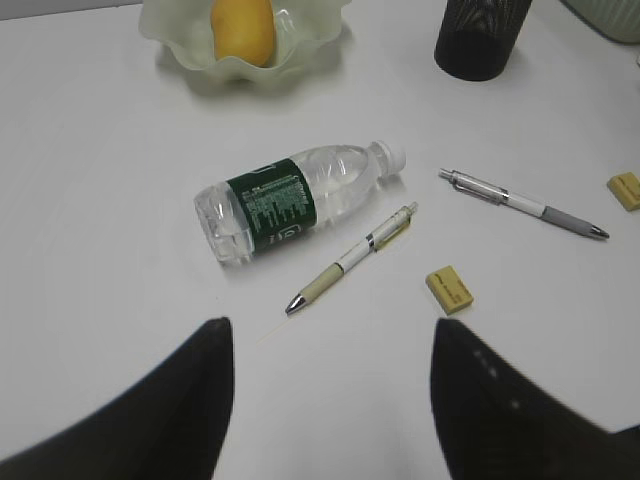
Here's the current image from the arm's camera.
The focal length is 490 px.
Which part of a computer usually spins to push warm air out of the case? The cooling fan
In three-dimensional space, how far apart are the desk at pixel (91, 230) and pixel (415, 357) in centimeters? ~27.7 centimetres
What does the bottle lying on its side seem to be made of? Clear plastic
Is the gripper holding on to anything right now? No, the gripper's jaws are open and there is nothing between them.
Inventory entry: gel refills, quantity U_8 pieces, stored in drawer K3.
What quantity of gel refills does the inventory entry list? The entry lists U_8 pieces of gel refills.
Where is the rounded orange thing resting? It is in the pale dish with the wavy rim.
